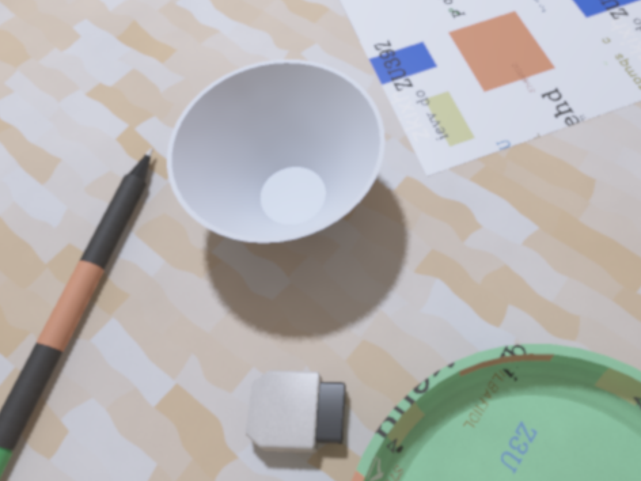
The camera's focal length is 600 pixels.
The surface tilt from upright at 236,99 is 31 degrees.
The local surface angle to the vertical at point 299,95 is 31 degrees.
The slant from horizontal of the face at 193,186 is 60 degrees.
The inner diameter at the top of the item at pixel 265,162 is 8.1cm.
